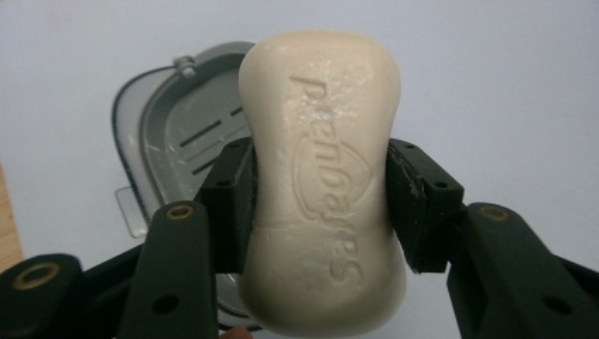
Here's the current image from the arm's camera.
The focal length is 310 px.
Need depth of the spot at pixel (570, 144) from the camera. Use cm. Digits only. -> 19.7
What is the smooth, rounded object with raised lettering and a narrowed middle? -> It is a bar of soap.
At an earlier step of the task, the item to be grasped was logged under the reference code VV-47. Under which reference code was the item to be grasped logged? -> The item was logged under the reference code VV-47.
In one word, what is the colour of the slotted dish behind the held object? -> Grey
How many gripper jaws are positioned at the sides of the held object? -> There are two gripper jaws at the sides of the held object.
What's the camera's distance to the spot at pixel (62, 116)? Use cm. Digits only. -> 17.8
